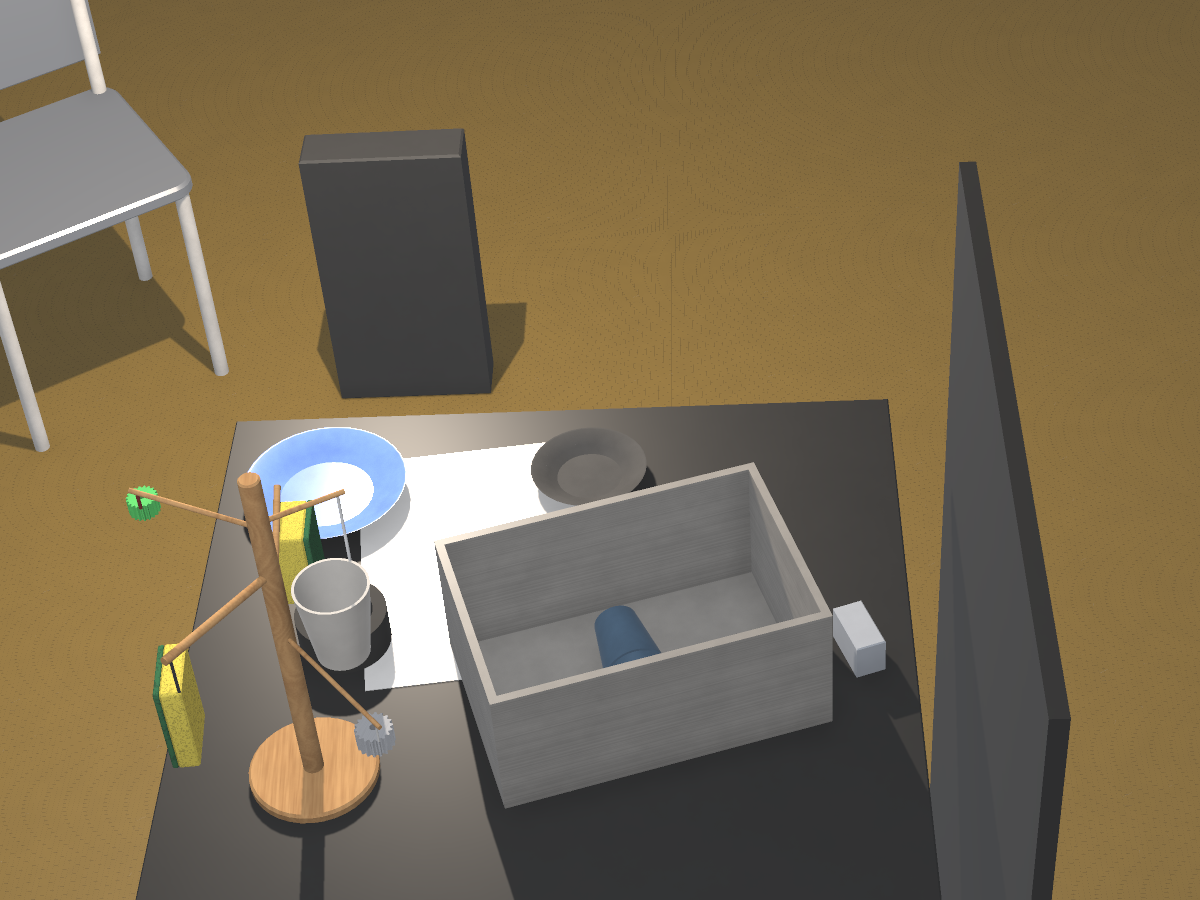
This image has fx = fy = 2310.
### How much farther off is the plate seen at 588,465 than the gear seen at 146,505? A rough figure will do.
0.6 metres

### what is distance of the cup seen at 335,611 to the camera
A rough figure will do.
2.3 metres

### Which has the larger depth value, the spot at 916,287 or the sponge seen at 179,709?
the spot at 916,287

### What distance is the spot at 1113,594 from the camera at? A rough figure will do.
4.0 metres

